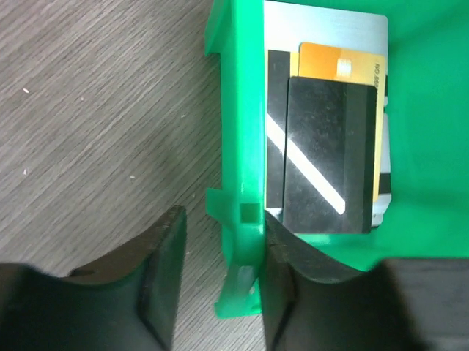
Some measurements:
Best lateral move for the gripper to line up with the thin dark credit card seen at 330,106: right.
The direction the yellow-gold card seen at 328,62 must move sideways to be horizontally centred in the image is left.
